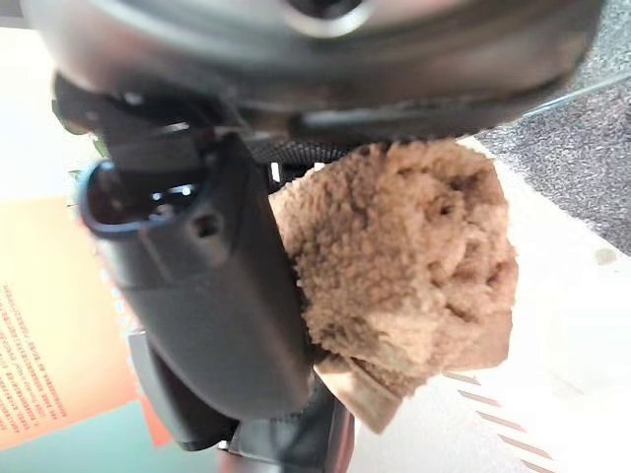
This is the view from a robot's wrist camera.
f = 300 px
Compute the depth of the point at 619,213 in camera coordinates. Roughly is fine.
Its depth is about 43 centimetres.
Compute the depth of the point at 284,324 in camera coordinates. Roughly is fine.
Its depth is about 7 centimetres.
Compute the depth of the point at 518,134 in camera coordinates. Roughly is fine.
Its depth is about 52 centimetres.
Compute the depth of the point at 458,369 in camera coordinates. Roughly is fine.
Its depth is about 7 centimetres.
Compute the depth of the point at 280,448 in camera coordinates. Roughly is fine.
Its depth is about 13 centimetres.
